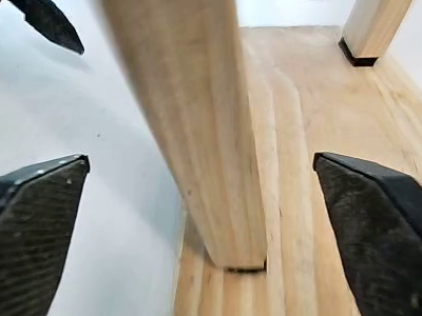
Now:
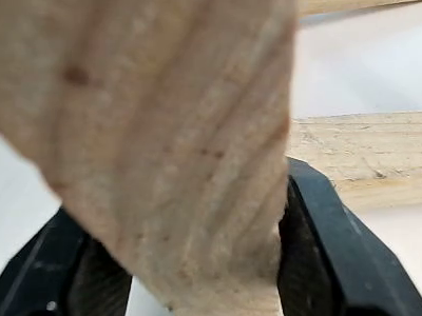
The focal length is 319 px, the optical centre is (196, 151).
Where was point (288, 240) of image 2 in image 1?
on the gripper
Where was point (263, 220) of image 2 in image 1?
moved
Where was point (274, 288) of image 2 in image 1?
on the gripper
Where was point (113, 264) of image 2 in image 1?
on the gripper
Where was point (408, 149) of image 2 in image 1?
out of view
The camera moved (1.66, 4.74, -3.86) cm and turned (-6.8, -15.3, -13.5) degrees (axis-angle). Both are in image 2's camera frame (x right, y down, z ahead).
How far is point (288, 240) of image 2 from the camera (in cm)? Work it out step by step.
Same point in image 1: it moves with the camera, so can't triangulate
Depth ≈ 6.7 cm
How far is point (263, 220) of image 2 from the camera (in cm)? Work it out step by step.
Same point in image 1: it moved, so can't triangulate
Depth ≈ 6.3 cm
